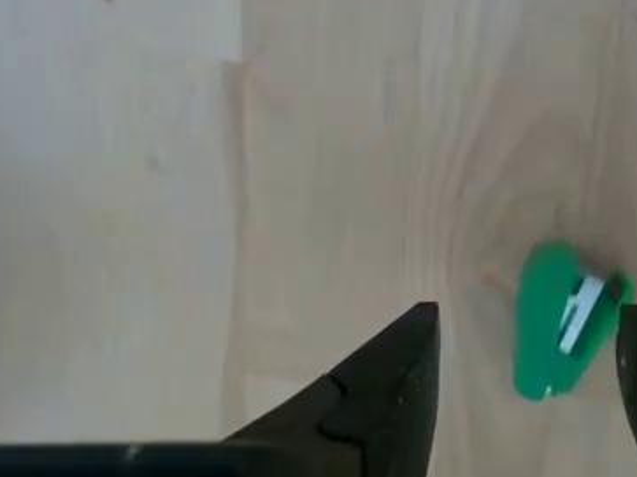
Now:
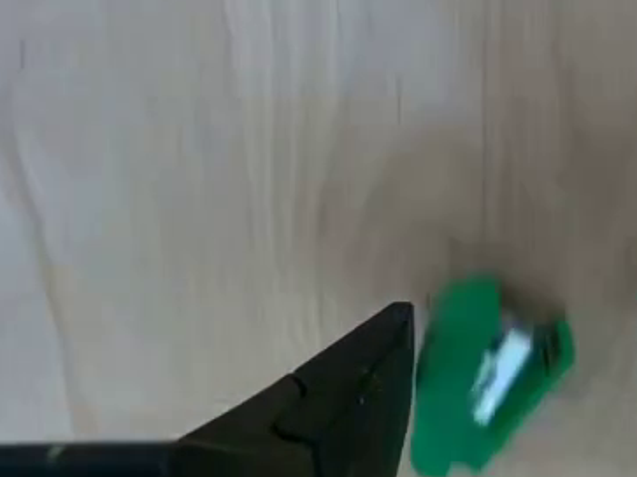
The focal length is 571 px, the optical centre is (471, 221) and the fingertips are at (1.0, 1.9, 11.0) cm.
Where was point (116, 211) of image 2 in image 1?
[306, 168]
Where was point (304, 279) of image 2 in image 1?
[441, 232]
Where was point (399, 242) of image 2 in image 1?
[518, 209]
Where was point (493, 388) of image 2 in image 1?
[575, 326]
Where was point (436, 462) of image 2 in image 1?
[533, 388]
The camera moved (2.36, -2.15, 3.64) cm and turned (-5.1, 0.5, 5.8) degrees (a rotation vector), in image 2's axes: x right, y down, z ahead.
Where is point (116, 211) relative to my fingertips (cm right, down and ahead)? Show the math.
Match in image 1: (306, 168)
Lens distortion: small
With the camera's turn undone = (306, 168) rotated by (5.1, -0.5, -5.8) degrees = (292, 134)
Parallax in x = 292 - 116 = 176 px
Pixels from centre = 292 - 471 = -179 px
Depth = (focal length * move right - pixels from centre * move ahead) / parallax = (571 * 2.36 - (-179) * 3.64) / 176 = (1347.56 - (-651.56)) / 176 = 1999.12 / 176 = 11.4 cm
Right of the camera = (x - centre x) * depth / focal length = (116 - 471) * 11.4 / 571 = -7.1 cm
Down from the camera = (y - centre y) * depth / focal length = (211 - 221) * 11.4 / 571 = -0.2 cm
From the fingertips = (right, down, depth) - fingertips = (-7.1, -0.2, 11.4) - (1.0, 1.9, 11.0) = (-8.1, -2.1, 0.4) cm
Between the fingers? no
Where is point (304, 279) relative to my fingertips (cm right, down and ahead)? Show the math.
Match in image 1: (441, 232)
Lens distortion: small
With the camera's turn undone = (441, 232) rotated by (5.1, -0.5, -5.8) degrees = (435, 184)
Parallax in x = 435 - 304 = 131 px
Pixels from centre = 435 - 471 = -36 px
Depth = (focal length * move right - pixels from centre * move ahead) / parallax = (571 * 2.36 - (-36) * 3.64) / 131 = (1347.56 - (-131.04)) / 131 = 1478.6 / 131 = 11.3 cm
Right of the camera = (x - centre x) * depth / focal length = (304 - 471) * 11.3 / 571 = -3.3 cm
Down from the camera = (y - centre y) * depth / focal length = (279 - 221) * 11.3 / 571 = 1.1 cm
From the fingertips = (right, down, depth) - fingertips = (-3.3, 1.1, 11.3) - (1.0, 1.9, 11.0) = (-4.3, -0.8, 0.3) cm
Between the fingers? maybe
